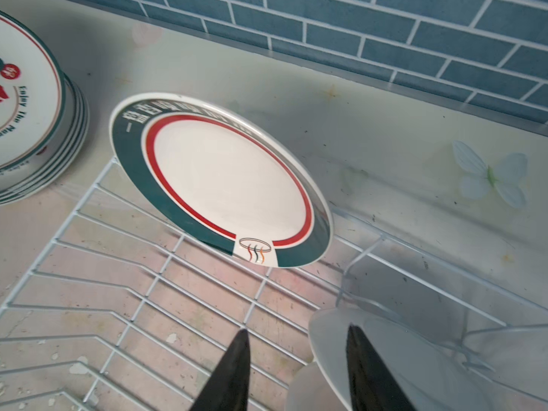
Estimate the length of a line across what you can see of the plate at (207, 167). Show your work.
Real span ≈ 18.7 cm
Opposite edges: (116, 106), (325, 251)
Span in the image = √((325 - 116)² + (251 - 106)²) = 254 px
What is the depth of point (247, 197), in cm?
23.3
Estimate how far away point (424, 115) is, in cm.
38.5
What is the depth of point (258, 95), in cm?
39.9
